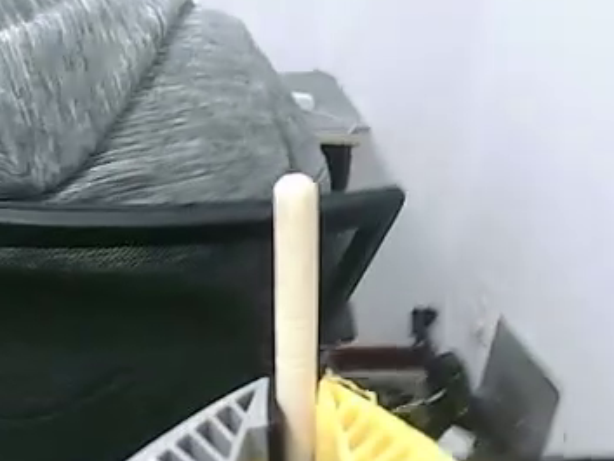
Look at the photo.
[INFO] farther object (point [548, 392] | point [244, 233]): point [548, 392]
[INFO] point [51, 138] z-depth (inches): 23.4
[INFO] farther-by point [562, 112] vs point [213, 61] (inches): 26.4
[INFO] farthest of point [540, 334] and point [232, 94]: point [540, 334]
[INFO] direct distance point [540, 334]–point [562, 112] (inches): 15.8
